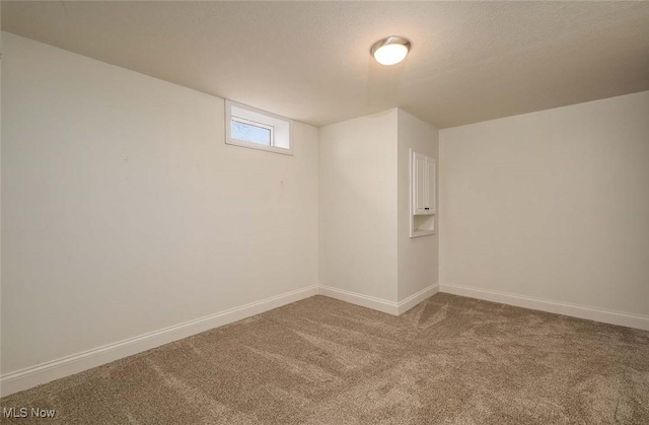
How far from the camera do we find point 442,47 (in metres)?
2.07

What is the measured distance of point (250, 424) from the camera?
1607 millimetres

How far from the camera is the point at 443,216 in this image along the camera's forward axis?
4.23 metres

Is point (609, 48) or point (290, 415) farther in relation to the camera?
point (609, 48)

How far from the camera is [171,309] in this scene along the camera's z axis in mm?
2666

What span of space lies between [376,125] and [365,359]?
2531 mm

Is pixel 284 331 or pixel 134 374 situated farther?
pixel 284 331

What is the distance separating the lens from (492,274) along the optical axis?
3.79 meters

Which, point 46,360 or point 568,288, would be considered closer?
point 46,360

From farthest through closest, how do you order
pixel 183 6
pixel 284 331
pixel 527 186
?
pixel 527 186 → pixel 284 331 → pixel 183 6

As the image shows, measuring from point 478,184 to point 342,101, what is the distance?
219 cm

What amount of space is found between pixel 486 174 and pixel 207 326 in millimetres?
3818

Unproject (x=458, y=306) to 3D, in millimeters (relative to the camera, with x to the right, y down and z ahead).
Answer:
(1656, 1162, 3553)

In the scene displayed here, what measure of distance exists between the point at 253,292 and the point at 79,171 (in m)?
1.97

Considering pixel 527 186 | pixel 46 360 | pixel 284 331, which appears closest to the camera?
pixel 46 360

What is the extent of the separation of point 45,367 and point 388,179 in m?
3.36

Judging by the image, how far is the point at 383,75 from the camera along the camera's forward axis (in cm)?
251

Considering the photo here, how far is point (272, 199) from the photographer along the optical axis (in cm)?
354

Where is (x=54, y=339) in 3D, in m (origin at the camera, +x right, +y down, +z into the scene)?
(-1.93, 0.91, 2.06)

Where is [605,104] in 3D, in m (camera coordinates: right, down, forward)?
(2.97, -1.14, 3.04)

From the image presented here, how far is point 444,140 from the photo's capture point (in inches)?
165

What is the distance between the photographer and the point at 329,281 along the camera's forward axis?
4.04m

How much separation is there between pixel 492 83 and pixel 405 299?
2.43m
